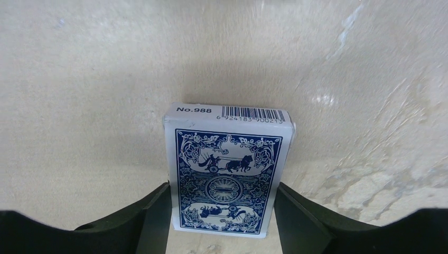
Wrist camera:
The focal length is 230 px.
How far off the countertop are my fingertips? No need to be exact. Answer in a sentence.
The fingertips are 2 cm off the countertop.
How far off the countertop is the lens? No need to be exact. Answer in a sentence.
The camera is 13 cm above the countertop.
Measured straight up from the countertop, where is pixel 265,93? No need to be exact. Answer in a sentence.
Measured up from the countertop, pixel 265,93 is at 0 cm.
